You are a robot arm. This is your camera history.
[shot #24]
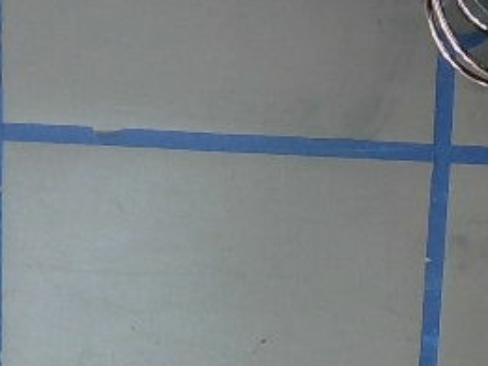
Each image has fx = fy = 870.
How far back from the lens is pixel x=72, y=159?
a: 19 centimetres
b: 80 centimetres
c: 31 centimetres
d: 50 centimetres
d

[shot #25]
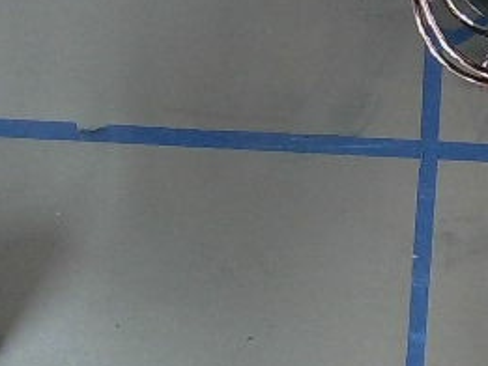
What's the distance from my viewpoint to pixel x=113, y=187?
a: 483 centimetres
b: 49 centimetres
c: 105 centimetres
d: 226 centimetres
b

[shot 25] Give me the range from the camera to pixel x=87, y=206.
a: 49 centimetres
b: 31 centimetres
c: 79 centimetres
a

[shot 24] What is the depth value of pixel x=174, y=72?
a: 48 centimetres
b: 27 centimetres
a

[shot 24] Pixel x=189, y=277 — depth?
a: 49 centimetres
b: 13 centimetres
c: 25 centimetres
a

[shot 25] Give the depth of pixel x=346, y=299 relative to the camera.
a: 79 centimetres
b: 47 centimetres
b

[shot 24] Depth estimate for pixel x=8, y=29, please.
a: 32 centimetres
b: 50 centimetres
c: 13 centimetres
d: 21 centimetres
b

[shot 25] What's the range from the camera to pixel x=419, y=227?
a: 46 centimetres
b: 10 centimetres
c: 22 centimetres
a

